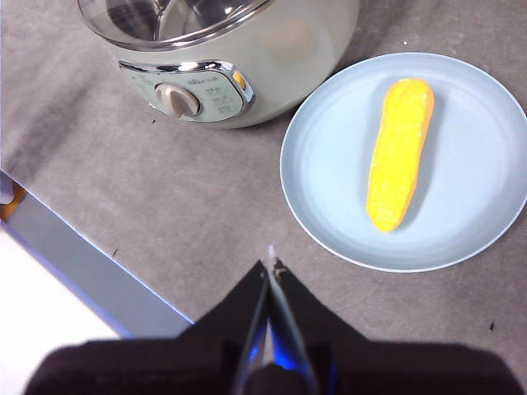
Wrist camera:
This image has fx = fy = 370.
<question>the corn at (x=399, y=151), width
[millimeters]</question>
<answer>About 36 millimeters.</answer>
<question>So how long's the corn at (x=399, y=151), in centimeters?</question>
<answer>About 13.1 centimeters.</answer>
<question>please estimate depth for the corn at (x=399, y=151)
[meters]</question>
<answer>About 0.297 meters.</answer>
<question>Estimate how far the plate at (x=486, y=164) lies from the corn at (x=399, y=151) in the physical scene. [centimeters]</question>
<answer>About 7.4 centimeters.</answer>
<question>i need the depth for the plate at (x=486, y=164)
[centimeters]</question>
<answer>About 30.5 centimeters.</answer>
